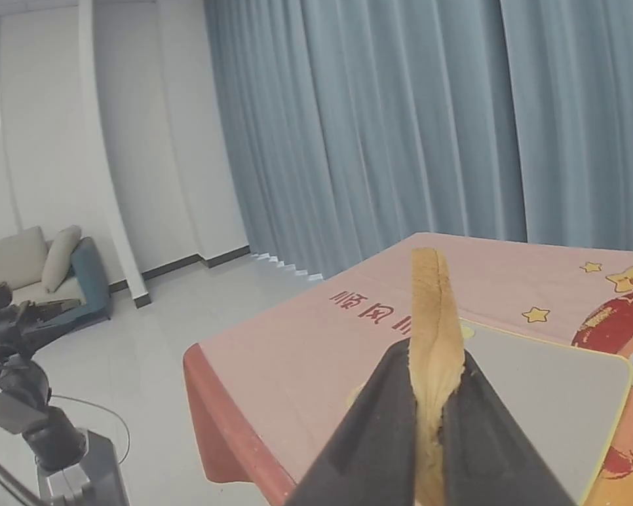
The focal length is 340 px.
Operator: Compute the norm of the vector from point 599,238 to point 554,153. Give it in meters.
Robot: 0.32
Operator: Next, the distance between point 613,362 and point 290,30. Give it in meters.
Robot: 2.21
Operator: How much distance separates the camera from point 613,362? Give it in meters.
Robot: 0.27
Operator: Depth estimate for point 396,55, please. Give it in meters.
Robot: 1.26
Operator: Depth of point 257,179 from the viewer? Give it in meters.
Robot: 2.88
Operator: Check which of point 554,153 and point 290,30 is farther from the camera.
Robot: point 290,30
